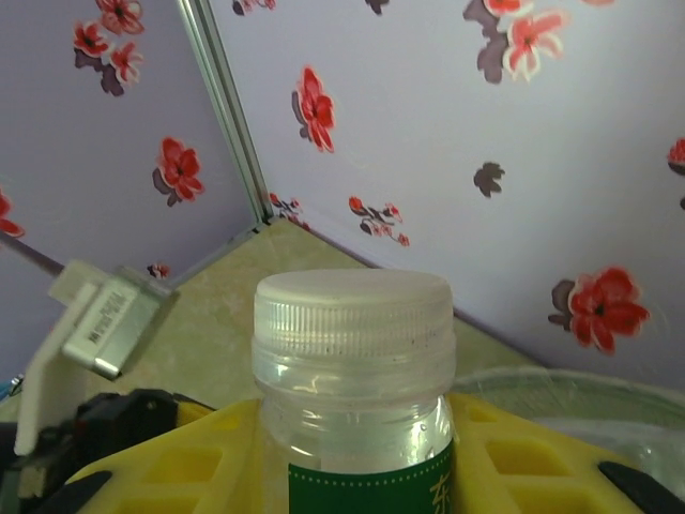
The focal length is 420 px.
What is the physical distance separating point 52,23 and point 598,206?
0.651 meters

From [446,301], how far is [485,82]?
14.12 inches

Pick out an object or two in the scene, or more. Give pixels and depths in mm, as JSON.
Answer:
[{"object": "green-label bottle", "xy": [353, 429], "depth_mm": 69}]

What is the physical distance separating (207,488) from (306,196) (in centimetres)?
67.3

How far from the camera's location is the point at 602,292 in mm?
410

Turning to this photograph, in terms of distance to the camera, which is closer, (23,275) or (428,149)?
(428,149)

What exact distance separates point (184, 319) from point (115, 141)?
0.285 metres

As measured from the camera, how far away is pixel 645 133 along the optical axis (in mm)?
310

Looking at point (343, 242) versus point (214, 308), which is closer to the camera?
point (214, 308)

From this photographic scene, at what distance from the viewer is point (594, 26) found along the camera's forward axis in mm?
296

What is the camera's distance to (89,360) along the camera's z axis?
160 mm

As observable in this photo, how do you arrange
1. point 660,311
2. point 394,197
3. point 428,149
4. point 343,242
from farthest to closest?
point 343,242 → point 394,197 → point 428,149 → point 660,311

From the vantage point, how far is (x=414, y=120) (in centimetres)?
45.8

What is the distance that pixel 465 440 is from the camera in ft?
0.231

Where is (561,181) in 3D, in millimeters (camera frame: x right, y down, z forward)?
(197, -69, 377)

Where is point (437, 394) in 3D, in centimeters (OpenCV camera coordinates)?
(1.7, 2.5, 7.5)

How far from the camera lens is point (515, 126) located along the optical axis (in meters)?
0.379

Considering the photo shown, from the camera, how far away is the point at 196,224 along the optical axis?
2.522 feet
